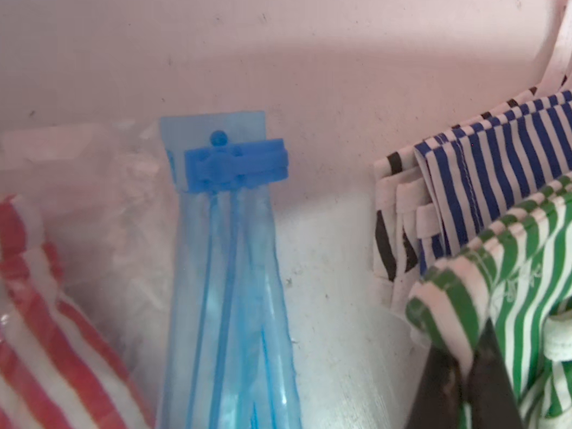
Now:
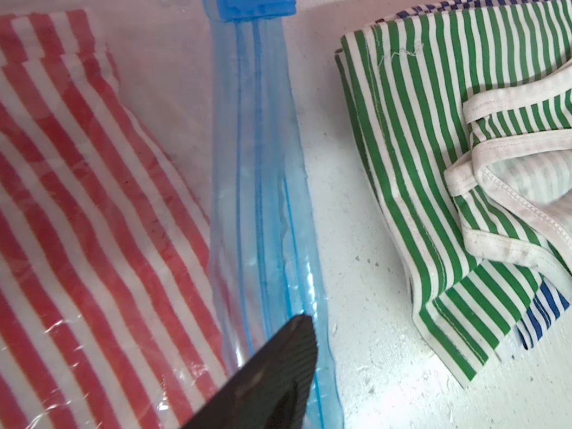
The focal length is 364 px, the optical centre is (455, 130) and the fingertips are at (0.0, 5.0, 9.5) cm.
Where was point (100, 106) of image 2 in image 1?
[22, 331]
